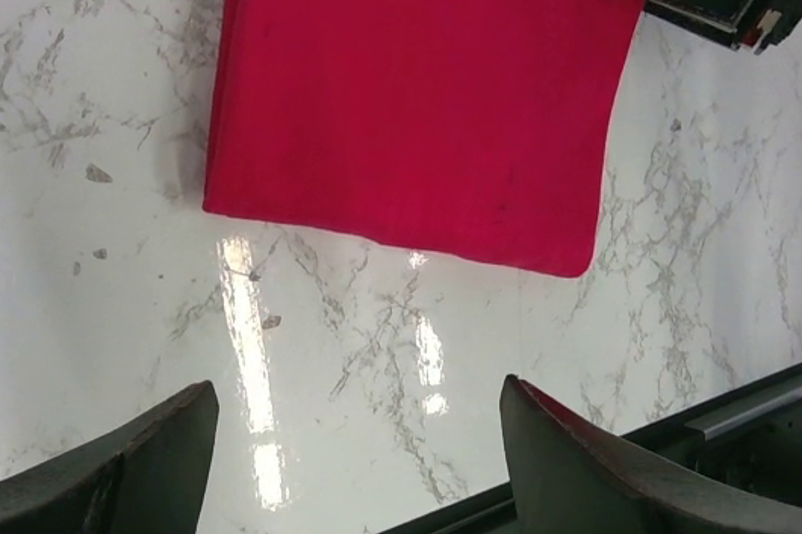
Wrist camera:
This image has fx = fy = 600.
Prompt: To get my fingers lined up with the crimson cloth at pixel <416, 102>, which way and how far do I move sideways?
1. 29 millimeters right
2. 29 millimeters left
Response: 1

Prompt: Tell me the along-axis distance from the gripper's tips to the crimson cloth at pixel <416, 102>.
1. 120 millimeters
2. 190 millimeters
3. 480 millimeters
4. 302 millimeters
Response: 2

